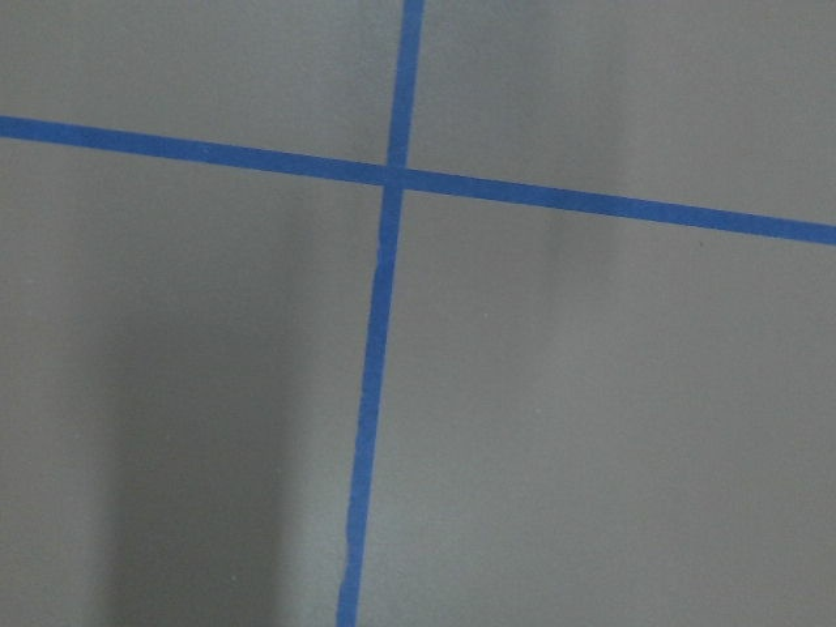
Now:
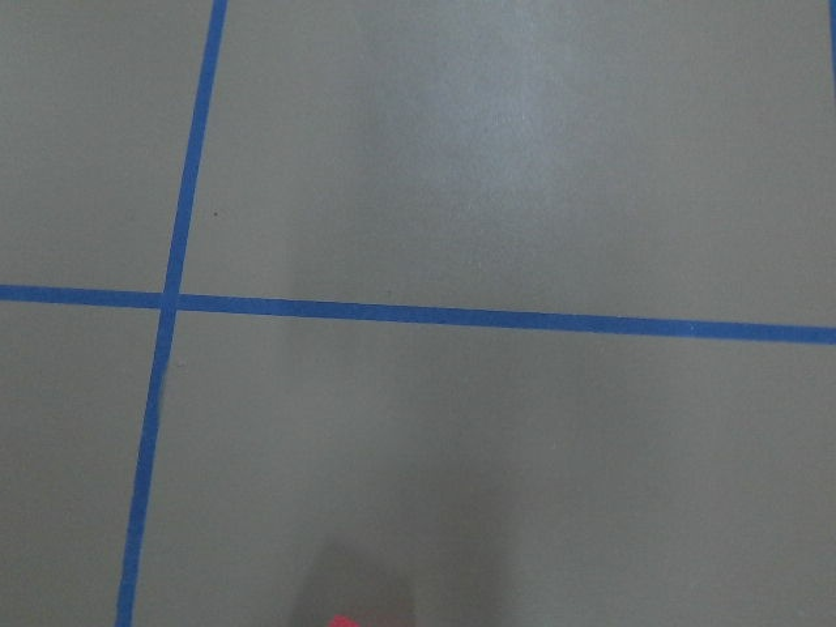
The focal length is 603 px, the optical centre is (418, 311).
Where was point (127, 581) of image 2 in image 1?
out of view
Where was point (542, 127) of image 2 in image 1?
out of view
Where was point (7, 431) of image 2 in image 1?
out of view
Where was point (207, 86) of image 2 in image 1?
out of view
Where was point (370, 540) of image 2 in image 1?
out of view
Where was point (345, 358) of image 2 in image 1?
out of view
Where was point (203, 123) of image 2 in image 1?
out of view
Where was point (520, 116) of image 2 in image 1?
out of view
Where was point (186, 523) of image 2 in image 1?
out of view
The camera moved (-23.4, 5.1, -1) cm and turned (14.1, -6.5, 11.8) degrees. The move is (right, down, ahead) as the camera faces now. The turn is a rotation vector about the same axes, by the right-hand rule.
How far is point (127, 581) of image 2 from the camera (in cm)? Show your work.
Match in image 1: out of view, so can't triangulate
Depth by eye ≈ 31.0 cm
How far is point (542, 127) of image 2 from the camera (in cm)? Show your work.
Match in image 1: out of view, so can't triangulate
Depth by eye ≈ 34.6 cm
